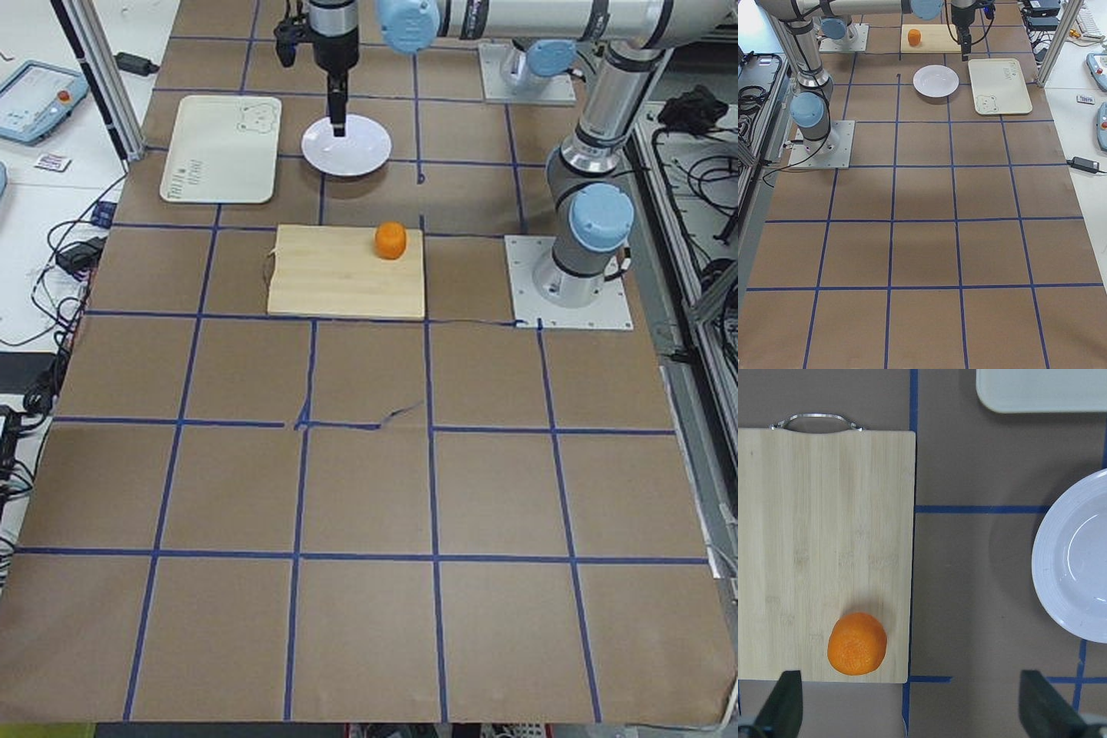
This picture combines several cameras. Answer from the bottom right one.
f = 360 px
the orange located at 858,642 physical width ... 71 mm
